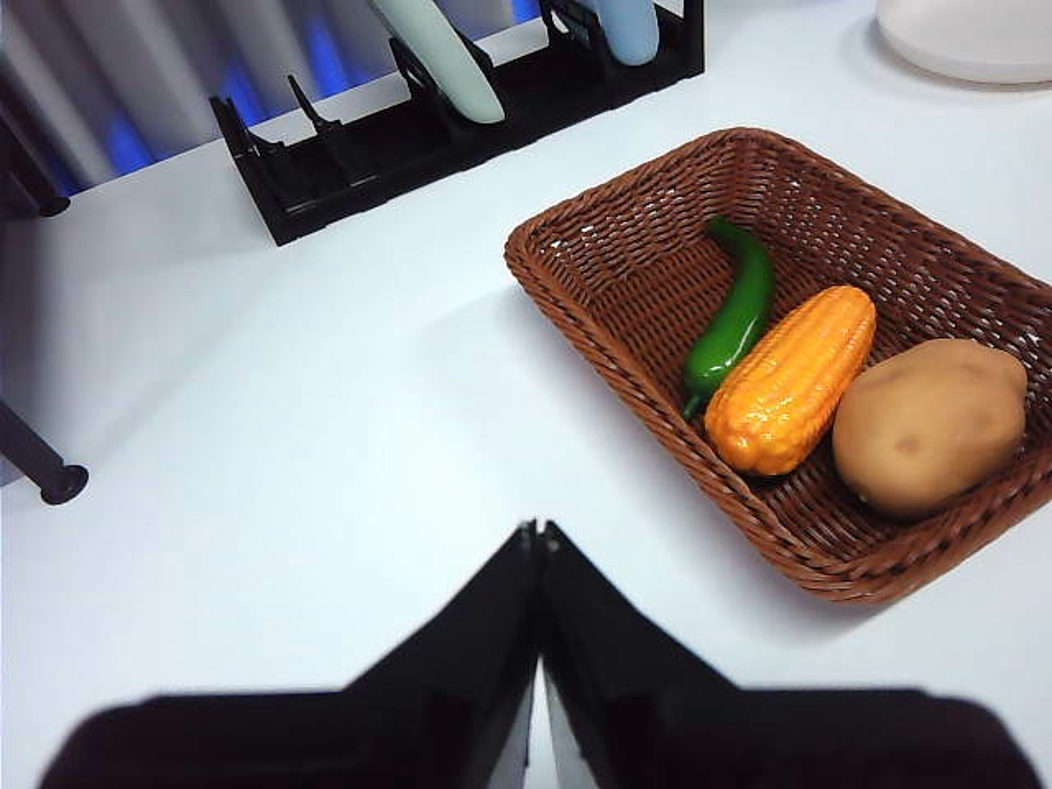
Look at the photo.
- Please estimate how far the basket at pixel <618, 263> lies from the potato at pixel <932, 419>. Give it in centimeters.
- 22.4 cm
